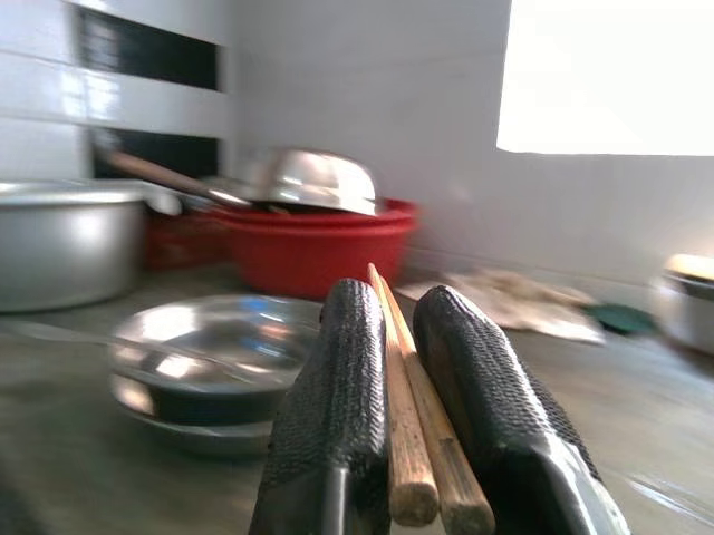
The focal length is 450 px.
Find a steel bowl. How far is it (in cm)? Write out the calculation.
Location: (320, 178)
Edges: (248, 171), (373, 186)
Span in the image = √((373 - 248)² + (186 - 171)²) = 126 px
True span ≈ 16.2 cm
Distance = focal length × true span / span in the image = 450 × 16.2 / 126 = 57.9 cm
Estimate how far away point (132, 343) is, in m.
0.292
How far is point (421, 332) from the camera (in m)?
0.088
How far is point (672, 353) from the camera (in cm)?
42.9
